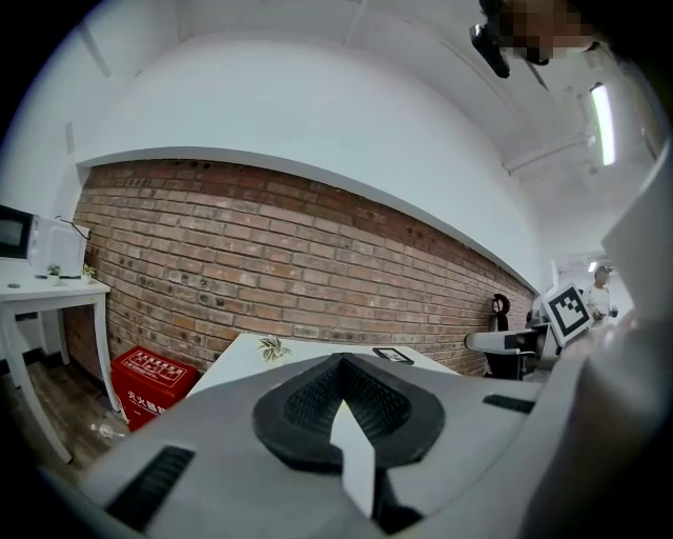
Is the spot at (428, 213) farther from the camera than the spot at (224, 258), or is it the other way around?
The spot at (428, 213).
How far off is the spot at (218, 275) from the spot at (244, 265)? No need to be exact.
117 mm.
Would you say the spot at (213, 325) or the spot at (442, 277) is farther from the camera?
The spot at (442, 277).
